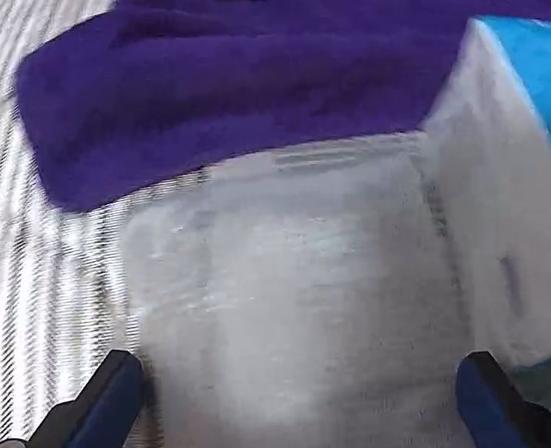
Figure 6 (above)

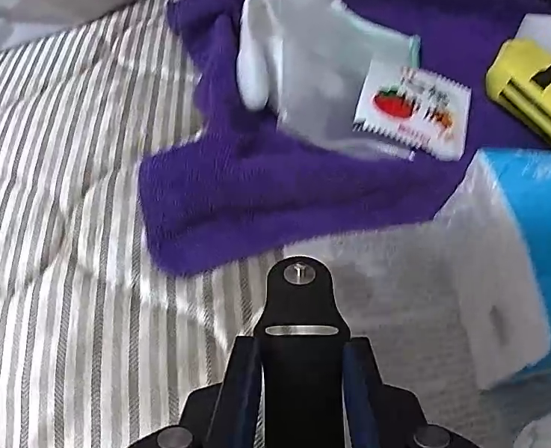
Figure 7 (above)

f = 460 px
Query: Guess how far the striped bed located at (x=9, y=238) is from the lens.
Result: 20.1 cm.
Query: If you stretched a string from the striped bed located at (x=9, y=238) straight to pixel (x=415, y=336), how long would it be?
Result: 19.5 cm.
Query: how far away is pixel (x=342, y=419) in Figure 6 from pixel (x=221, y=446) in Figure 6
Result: 3.2 cm.
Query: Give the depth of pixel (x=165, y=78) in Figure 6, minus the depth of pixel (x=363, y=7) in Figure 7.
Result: -18.9 cm.
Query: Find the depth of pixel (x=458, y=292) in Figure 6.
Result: 12.5 cm.
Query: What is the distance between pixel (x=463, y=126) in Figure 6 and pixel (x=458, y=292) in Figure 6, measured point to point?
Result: 4.8 cm.
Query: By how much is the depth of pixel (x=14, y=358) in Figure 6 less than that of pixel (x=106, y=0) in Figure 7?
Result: 18.4 cm.
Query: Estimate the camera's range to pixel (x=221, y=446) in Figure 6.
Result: 10.7 cm.
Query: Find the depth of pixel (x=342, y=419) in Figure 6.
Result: 11.0 cm.
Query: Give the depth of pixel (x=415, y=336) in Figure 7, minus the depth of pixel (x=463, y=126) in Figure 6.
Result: 5.8 cm.
